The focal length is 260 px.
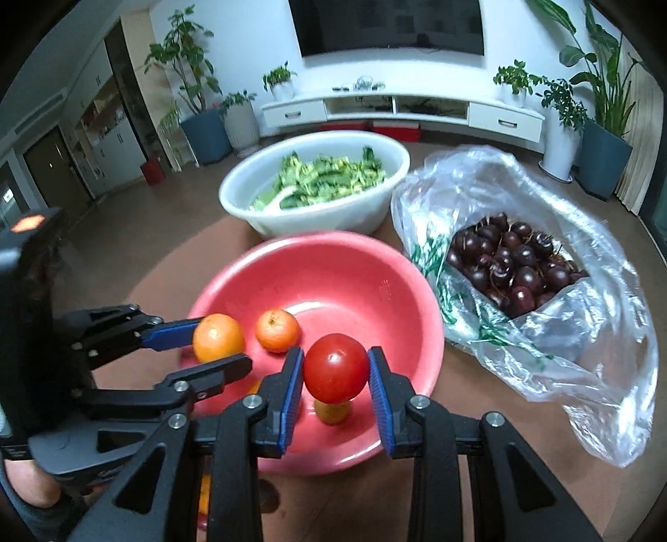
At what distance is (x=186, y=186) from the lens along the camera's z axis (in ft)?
6.121

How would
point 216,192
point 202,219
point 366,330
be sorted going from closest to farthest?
1. point 366,330
2. point 202,219
3. point 216,192

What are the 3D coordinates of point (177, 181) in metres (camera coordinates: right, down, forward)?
(-1.550, -1.061, 2.011)

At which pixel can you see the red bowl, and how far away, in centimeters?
(375,267), 20.8 centimeters

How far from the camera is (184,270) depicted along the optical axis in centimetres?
32.5

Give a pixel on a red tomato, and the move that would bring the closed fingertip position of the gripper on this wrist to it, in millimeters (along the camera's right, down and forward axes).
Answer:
(336,368), offset (0, -4, -26)

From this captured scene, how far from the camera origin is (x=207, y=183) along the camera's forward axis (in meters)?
1.755

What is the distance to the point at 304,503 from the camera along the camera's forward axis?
137 mm

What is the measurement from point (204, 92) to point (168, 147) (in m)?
0.826

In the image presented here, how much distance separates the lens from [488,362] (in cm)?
14.7

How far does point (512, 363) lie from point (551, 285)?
4.37 inches

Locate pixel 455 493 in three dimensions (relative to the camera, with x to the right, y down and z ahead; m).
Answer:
(0.028, 0.047, 0.040)

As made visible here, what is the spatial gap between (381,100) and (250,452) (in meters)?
2.067

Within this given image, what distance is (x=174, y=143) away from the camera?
2.005 meters

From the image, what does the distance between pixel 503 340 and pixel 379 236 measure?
7.68 inches

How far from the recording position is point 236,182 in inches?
11.93

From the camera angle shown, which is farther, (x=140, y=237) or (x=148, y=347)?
(x=140, y=237)

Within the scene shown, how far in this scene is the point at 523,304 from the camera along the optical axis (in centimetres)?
16.5

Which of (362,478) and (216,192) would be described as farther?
(216,192)
